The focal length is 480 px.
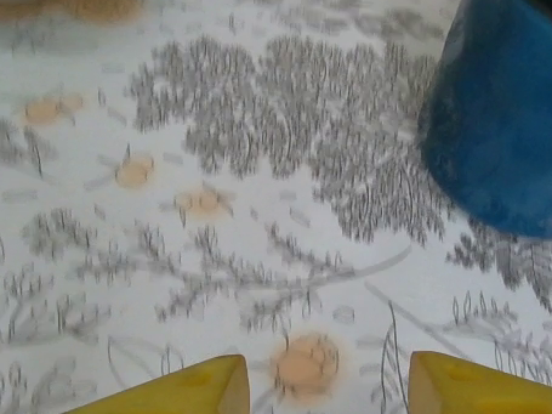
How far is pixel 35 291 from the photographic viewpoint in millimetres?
156

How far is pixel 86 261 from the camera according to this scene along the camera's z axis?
162 millimetres

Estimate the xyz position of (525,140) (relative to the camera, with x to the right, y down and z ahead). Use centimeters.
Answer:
(7.3, -2.0, 13.1)

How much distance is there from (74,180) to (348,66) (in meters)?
0.12

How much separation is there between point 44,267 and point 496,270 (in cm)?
15.4

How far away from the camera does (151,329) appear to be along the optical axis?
0.15 m

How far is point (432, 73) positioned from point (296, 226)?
10.4cm

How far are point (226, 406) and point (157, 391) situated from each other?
0.01 meters

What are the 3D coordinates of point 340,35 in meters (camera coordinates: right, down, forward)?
(0.031, -0.082, 0.224)

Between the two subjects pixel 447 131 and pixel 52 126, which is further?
pixel 52 126

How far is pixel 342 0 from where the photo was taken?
0.24 m

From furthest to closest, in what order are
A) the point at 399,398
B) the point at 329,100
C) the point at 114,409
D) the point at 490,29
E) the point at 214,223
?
the point at 329,100
the point at 214,223
the point at 399,398
the point at 490,29
the point at 114,409

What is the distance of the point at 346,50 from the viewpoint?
0.22 metres

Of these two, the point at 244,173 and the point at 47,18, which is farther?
the point at 47,18

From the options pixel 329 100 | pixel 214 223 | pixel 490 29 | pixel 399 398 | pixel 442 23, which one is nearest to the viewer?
pixel 490 29

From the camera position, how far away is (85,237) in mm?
166

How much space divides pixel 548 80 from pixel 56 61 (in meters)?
0.19

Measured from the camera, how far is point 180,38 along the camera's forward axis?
0.22 metres

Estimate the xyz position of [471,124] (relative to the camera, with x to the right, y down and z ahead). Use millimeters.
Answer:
(62, -26, 145)

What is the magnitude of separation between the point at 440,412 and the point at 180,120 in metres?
0.15

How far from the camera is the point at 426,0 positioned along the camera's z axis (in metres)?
0.24

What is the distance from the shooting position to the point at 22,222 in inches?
6.60

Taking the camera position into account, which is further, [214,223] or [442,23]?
[442,23]
